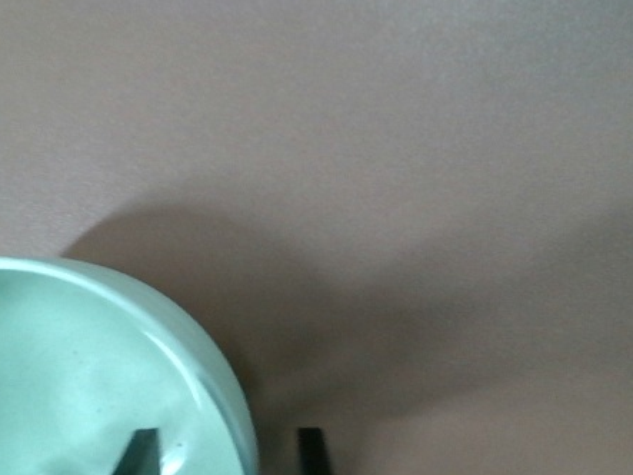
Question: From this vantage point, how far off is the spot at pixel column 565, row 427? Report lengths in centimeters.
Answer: I'd say 18.5 cm.

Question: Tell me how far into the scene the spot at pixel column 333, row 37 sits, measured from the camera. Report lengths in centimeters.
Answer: About 17.5 cm.

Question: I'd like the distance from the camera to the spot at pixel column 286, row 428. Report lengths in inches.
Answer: 7.6 in.

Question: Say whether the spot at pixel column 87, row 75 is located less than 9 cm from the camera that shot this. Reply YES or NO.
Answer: NO

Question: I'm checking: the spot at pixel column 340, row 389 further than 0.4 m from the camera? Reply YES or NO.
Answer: NO

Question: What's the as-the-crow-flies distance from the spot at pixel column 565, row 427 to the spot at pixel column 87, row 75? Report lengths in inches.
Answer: Roughly 7.8 in.

